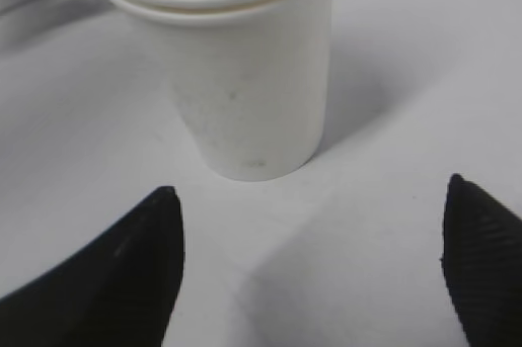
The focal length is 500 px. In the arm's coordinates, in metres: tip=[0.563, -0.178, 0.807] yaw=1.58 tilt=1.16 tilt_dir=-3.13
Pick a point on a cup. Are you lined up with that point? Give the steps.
Cup: at (229, 39)
Spot straight below the gripper: (311, 298)
Error right in the picture ≈ -0.022 m
Error up in the picture ≈ 0.038 m
Picture right, in the arm's axes = (cos(yaw), sin(yaw)) = (cos(1.58), sin(1.58)) = (-0.009, 1.000)
Picture up, in the arm's axes = (-sin(yaw), cos(yaw)) = (-1.000, -0.009)
Move = error right × picture right + error up × picture up = -0.022 × (-0.009, 1.000) + 0.038 × (-1.000, -0.009) = (-0.038, -0.022) m
Goal = tip + move = (0.563, -0.178) + (-0.038, -0.022) = (0.525, -0.200) m
Distance to move = √((-0.038)² + (-0.022)²) = 0.044 m
Lined up (within 0.02 m)? 0.044 ≥ 0.02, so no
